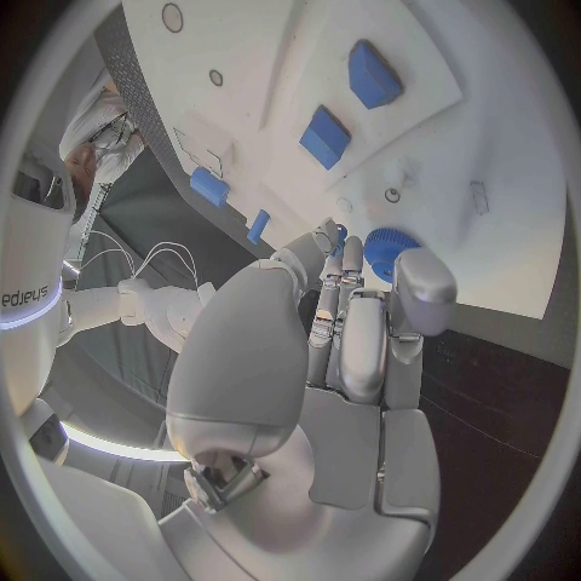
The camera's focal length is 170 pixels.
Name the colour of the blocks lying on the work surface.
The blocks are blue.
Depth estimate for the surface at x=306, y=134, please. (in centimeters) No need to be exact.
7cm
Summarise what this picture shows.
It is a wide-angle view of a grey robotic hand over a white table with blue parts on it, beside a white robot.
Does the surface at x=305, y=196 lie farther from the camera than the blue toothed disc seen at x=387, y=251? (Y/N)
Y
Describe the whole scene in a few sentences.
A grey robotic hand reaches toward a white work surface holding several blue pieces, including blocks and a round one with a ridged edge. To the left are a white robot body with lettering on it and a white robotic arm with thin cables. Part of a person in light clothing is visible in the upper left.
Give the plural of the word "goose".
Geese
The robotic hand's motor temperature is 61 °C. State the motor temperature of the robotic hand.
The robotic hand's motor temperature is 61 °C.
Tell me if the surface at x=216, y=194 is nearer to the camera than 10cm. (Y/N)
N
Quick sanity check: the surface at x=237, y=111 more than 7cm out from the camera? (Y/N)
Y
